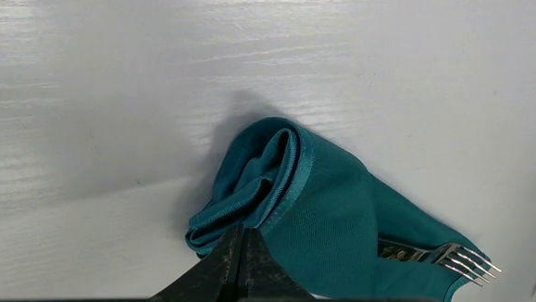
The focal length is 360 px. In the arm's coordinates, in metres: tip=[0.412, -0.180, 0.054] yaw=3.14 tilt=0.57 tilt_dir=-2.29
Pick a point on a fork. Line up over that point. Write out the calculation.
Fork: pixel (454, 257)
Going straight down, the gripper lands at: (226, 208)
Gap right in the image: about 0.185 m
Gap up in the image: about -0.092 m
Image right, in the arm's axes = (cos(yaw), sin(yaw)) = (cos(3.14), sin(3.14)) = (-1.000, 0.002)
Image up, in the arm's axes = (-sin(yaw), cos(yaw)) = (-0.002, -1.000)
Move = gap right * image right + gap up * image up = 0.185 * (-1.000, 0.002) + (-0.092) * (-0.002, -1.000) = (-0.185, 0.092) m
Goal = tip + move = (0.412, -0.180) + (-0.185, 0.092) = (0.227, -0.088) m
Distance to move = sqrt((-0.185)^2 + 0.092^2) = 0.207 m
Lined up before the move (within 0.02 m)? 0.207 >= 0.02, so no
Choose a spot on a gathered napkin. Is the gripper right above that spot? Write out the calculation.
Gathered napkin: pixel (287, 183)
Going straight down, the gripper lands at: (226, 208)
Gap right in the image: about 0.024 m
Gap up in the image: about 0.014 m
Image right, in the arm's axes = (cos(yaw), sin(yaw)) = (cos(3.14), sin(3.14)) = (-1.000, 0.002)
Image up, in the arm's axes = (-sin(yaw), cos(yaw)) = (-0.002, -1.000)
Move = gap right * image right + gap up * image up = 0.024 * (-1.000, 0.002) + 0.014 * (-0.002, -1.000) = (-0.024, -0.014) m
Goal = tip + move = (0.412, -0.180) + (-0.024, -0.014) = (0.388, -0.194) m
Distance to move = sqrt((-0.024)^2 + (-0.014)^2) = 0.028 m
Lined up (within 0.02 m)? 0.028 >= 0.02, so no
